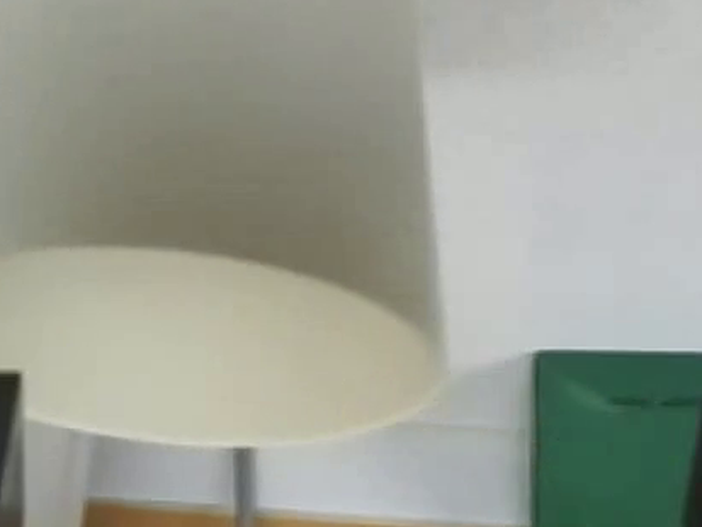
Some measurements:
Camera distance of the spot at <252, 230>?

16.5 centimeters

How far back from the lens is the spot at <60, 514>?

51.5 centimeters

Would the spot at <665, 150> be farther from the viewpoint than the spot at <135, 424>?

yep

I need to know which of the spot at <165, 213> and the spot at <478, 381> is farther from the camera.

the spot at <478, 381>

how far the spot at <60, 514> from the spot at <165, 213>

38.2 centimeters

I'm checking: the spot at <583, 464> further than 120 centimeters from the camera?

nope

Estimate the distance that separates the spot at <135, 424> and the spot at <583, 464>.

36.2 centimeters

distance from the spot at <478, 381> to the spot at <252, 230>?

46.4 centimeters

